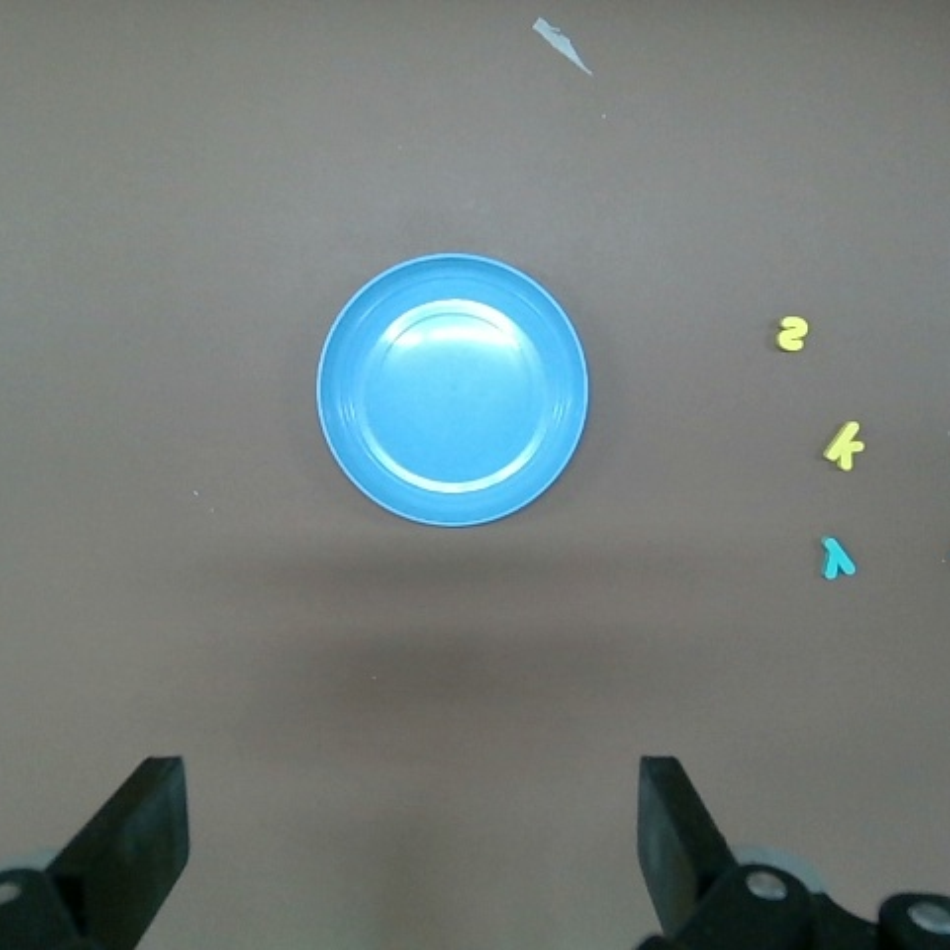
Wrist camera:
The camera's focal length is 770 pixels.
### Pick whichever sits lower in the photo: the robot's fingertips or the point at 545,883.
In the photo, the point at 545,883 appears lower than the robot's fingertips.

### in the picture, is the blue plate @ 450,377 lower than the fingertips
No.

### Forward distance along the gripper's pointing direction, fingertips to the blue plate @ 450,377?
41.9 cm more.

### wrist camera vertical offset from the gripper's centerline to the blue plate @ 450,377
Jog 10.5 cm up.

